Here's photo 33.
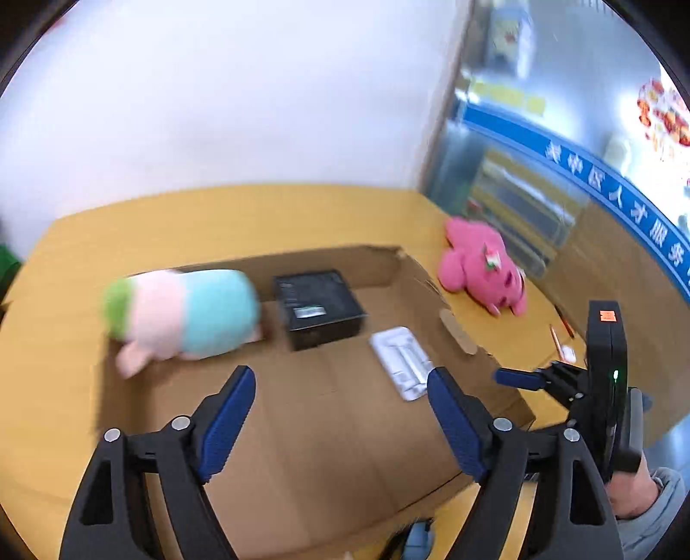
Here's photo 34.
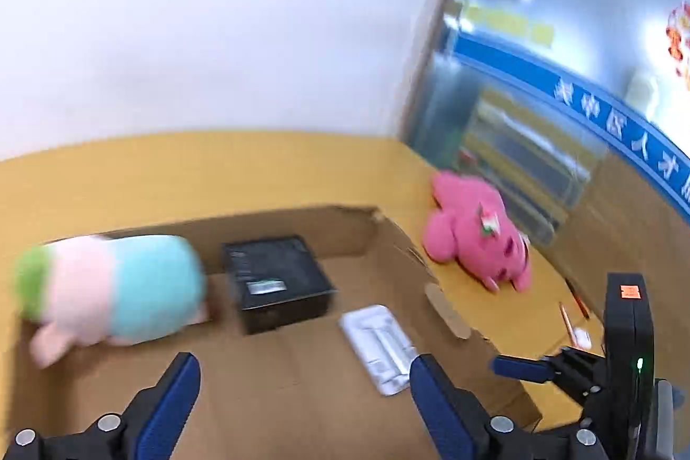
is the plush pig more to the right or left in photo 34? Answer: left
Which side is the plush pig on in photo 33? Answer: left
